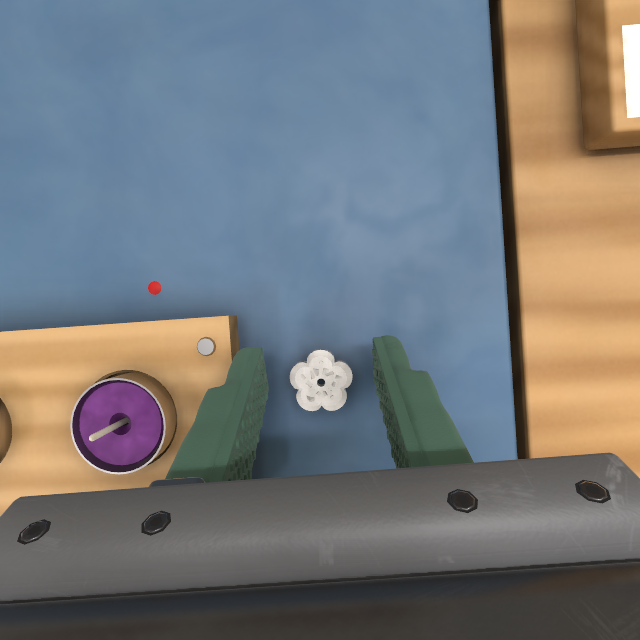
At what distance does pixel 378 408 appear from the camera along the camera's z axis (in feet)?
0.592

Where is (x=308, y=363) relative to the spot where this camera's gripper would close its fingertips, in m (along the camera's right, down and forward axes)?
(-0.005, 0.001, 0.010)

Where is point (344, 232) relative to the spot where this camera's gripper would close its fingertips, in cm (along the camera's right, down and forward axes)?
(1.1, -5.6, 1.7)

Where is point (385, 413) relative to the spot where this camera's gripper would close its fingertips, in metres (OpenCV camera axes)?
(0.021, 0.012, -0.033)

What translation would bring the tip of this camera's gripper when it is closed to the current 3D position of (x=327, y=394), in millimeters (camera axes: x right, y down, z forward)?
(3, 14, 9)

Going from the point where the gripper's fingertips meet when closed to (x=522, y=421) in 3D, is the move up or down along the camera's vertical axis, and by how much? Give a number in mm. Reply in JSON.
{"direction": "down", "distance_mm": 29}

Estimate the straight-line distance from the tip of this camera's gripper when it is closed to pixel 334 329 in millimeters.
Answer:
23

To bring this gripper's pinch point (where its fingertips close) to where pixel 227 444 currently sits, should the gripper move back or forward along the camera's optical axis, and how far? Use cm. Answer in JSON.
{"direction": "back", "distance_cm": 5.8}

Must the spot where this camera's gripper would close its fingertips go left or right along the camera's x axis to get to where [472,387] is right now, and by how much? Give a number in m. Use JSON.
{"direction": "right", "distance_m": 0.067}

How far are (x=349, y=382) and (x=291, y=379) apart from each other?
0.081 ft

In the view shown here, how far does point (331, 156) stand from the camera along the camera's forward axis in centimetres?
17.9

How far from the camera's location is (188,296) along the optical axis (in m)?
0.182

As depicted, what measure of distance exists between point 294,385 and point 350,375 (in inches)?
0.96

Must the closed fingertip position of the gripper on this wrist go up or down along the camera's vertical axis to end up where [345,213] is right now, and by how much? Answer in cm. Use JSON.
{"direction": "up", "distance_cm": 6.4}

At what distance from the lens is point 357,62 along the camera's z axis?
17.8 centimetres

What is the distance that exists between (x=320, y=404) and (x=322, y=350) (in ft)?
0.075

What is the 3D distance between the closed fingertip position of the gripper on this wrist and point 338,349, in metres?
0.020

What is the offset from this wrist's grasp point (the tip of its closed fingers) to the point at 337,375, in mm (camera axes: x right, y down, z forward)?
(8, 6, 9)

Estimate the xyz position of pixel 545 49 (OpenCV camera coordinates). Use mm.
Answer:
(97, -117, 176)

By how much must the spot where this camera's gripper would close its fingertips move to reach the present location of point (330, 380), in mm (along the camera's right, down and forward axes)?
(5, 8, 9)
